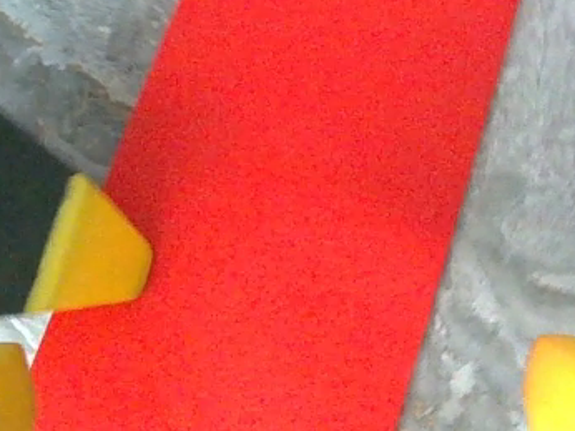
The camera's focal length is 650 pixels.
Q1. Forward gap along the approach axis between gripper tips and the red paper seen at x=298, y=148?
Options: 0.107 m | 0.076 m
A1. 0.107 m

